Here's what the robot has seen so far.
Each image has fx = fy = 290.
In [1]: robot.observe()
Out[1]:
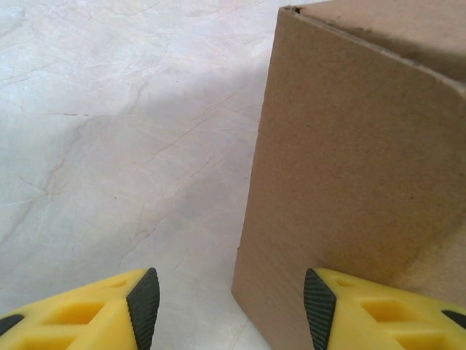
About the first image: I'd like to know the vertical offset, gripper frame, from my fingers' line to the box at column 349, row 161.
up 4.5 cm
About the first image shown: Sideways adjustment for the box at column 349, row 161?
right 2.8 cm
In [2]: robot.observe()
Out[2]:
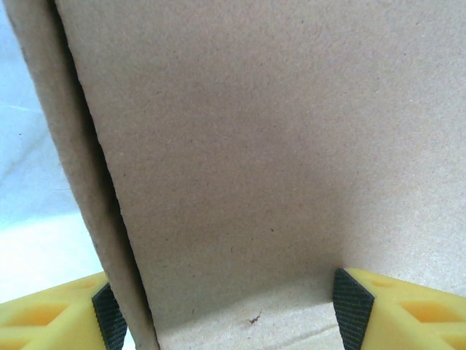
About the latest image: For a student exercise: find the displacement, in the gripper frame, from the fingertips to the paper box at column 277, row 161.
right 1.2 cm, up 4.3 cm, back 0.0 cm
